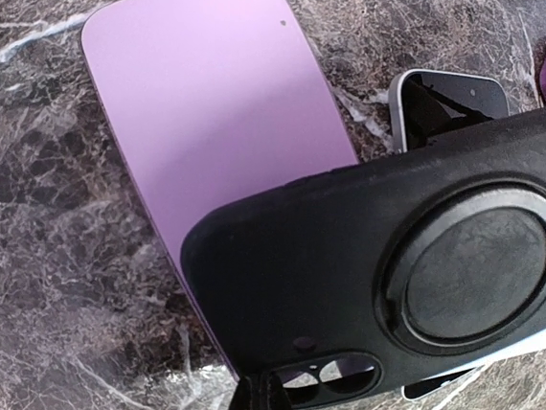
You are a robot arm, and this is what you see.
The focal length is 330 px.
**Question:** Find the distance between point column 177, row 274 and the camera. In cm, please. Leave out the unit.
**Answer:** 10.3

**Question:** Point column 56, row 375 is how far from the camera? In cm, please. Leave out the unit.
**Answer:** 9.3

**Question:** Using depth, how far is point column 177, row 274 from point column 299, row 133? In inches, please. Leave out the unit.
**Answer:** 2.4

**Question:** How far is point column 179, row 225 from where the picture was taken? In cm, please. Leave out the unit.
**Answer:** 9.6

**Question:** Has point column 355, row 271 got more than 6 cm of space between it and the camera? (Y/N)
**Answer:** Y.

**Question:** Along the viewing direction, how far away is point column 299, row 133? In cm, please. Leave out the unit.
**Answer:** 10.3

